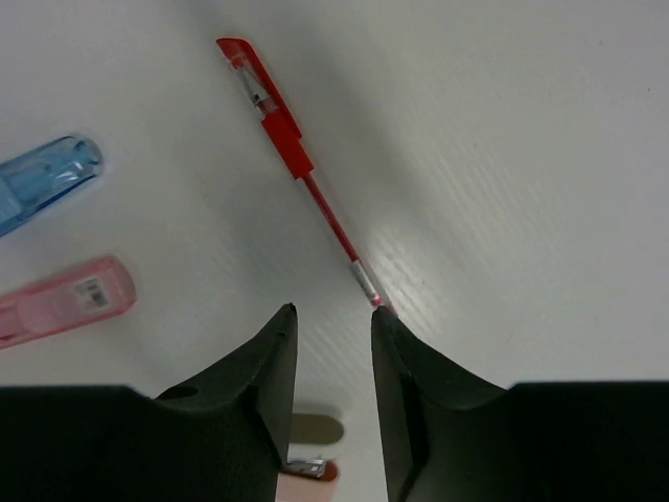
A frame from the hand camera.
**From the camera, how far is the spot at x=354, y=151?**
Around 19.0 cm.

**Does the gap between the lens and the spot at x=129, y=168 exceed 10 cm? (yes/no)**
Yes.

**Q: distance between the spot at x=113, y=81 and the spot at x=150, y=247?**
Around 7.5 cm.

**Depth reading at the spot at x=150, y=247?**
Around 19.5 cm.

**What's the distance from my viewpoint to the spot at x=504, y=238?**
Around 20.5 cm.

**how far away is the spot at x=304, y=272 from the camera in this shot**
Around 20.2 cm.

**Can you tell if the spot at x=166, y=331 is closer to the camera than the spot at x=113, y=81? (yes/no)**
No.

